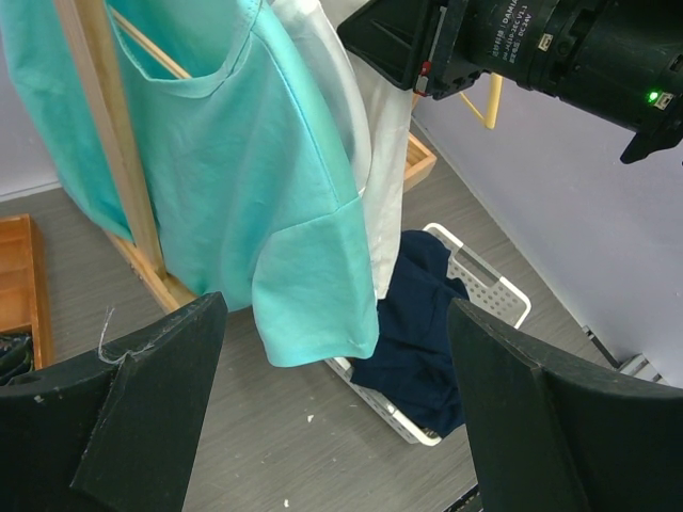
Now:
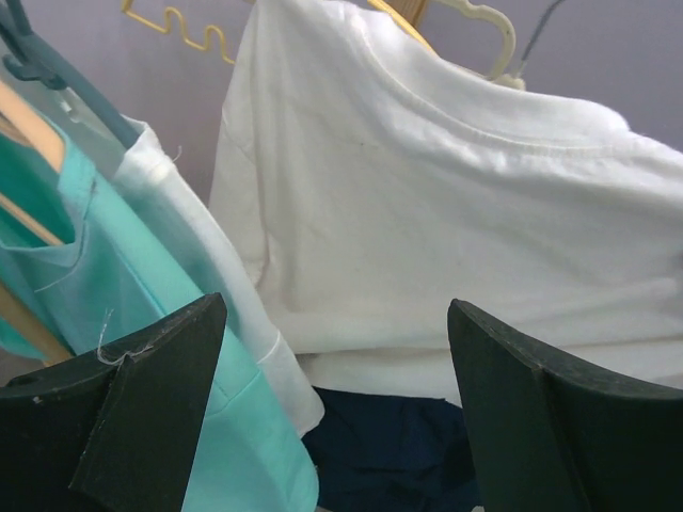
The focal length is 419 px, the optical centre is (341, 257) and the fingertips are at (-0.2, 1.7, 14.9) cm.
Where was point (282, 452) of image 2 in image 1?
[365, 273]
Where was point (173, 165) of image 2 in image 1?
[318, 4]
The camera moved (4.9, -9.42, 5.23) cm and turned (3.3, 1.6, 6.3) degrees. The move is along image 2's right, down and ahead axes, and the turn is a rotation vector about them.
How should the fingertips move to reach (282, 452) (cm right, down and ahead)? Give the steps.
Match in image 1: (365, 273)
Lens distortion: small
Without the rotation = (365, 273) rotated by (-3.3, -1.6, -6.3) degrees = (356, 295)
Parallax in y = 295 - 452 = -157 px
Pixels from centre = 295 - 257 = 38 px
Depth = (focal length * move down - pixels from centre * move ahead) / parallax = (419 * (-9.42) - 38 * 5.23) / (-157) = (-3946.98 - 198.74) / (-157) = -4145.72 / (-157) = 26.4 cm
Right of the camera = (x - centre x) * depth / focal length = (282 - 341) * 26.4 / 419 = -3.7 cm
Down from the camera = (y - centre y) * depth / focal length = (452 - 257) * 26.4 / 419 = 12.3 cm
From the fingertips = (right, down, depth) - fingertips = (-3.7, 12.3, 26.4) - (-0.2, 1.7, 14.9) = (-3.5, 10.6, 11.5) cm
Between the fingers? no
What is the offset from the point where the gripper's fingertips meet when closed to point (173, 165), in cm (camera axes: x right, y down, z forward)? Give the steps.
Match in image 1: (318, 4)
Lens distortion: small
Without the rotation = (318, 4) rotated by (-3.3, -1.6, -6.3) degrees = (282, 40)
Parallax in y = 40 - 165 = -125 px
Pixels from centre = 40 - 257 = -217 px
Depth = (focal length * move down - pixels from centre * move ahead) / parallax = (419 * (-9.42) - (-217) * 5.23) / (-125) = (-3946.98 - (-1134.91)) / (-125) = -2812.07 / (-125) = 22.5 cm
Right of the camera = (x - centre x) * depth / focal length = (173 - 341) * 22.5 / 419 = -9.0 cm
Down from the camera = (y - centre y) * depth / focal length = (165 - 257) * 22.5 / 419 = -4.9 cm
From the fingertips = (right, down, depth) - fingertips = (-9.0, -4.9, 22.5) - (-0.2, 1.7, 14.9) = (-8.8, -6.6, 7.6) cm
Between the fingers? no
